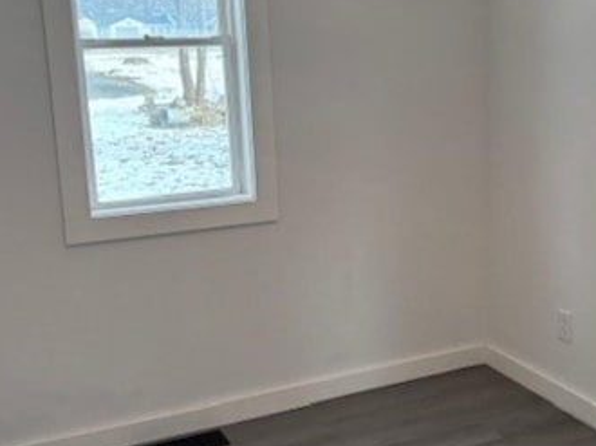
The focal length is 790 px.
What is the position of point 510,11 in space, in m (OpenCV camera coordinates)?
(0.87, -0.87, 3.17)

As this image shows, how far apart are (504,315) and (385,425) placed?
2.63 feet

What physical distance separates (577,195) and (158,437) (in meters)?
1.85

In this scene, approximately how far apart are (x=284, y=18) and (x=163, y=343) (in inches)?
51.8

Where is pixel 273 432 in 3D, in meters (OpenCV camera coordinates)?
(-0.09, 0.81, 3.09)

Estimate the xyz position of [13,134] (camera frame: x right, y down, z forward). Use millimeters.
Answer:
(-940, -296, 2757)

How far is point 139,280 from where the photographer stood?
300 cm

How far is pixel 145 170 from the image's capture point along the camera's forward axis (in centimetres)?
302

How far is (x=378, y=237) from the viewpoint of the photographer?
3.32m

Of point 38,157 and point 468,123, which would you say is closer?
point 38,157

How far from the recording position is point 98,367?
118 inches

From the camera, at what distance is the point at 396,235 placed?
3.35 meters

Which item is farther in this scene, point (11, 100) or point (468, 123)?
point (468, 123)

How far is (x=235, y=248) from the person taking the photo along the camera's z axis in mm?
3107

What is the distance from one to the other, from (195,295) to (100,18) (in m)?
1.06

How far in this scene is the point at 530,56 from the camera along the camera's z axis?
121 inches

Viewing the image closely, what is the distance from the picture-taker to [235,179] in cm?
313

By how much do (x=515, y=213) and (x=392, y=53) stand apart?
2.80 ft

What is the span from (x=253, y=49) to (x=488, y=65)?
1.05m

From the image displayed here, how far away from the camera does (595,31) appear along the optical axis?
8.88 feet
